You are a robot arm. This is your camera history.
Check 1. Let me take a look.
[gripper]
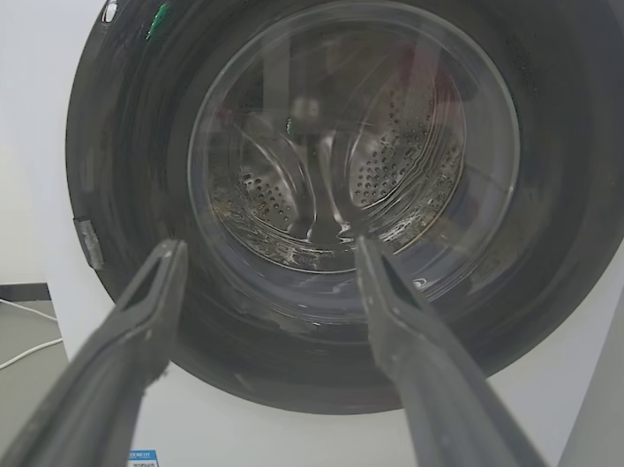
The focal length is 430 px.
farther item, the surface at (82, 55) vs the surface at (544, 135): The surface at (544, 135).
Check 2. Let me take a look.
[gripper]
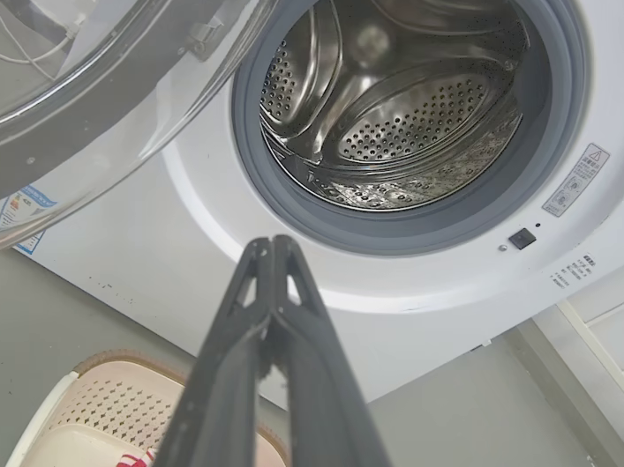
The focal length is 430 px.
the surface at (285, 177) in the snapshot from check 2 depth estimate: 20.2 inches.
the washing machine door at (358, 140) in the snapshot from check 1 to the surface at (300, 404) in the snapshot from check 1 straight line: 11.4 inches.
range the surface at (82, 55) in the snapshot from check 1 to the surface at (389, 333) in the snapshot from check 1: 13.6 inches.
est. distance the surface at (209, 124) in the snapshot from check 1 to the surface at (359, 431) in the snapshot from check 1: 16.2 inches.
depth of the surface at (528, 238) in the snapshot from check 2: 20.5 inches.
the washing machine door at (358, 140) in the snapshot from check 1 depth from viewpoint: 17.4 inches.
